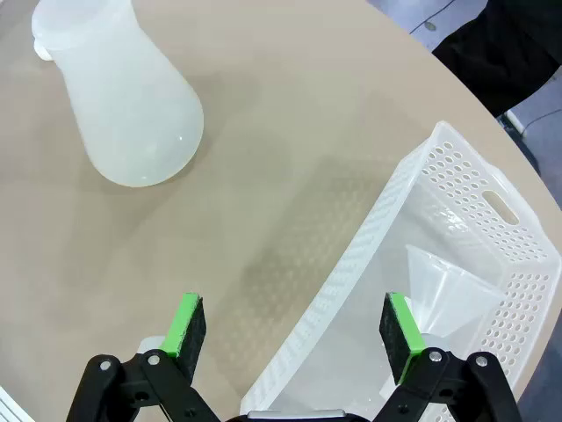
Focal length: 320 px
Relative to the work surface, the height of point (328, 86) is zero centimetres.
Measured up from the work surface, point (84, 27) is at sixteen centimetres.
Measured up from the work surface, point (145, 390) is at sixteen centimetres.
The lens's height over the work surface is twenty-six centimetres.
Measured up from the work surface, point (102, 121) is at ten centimetres.
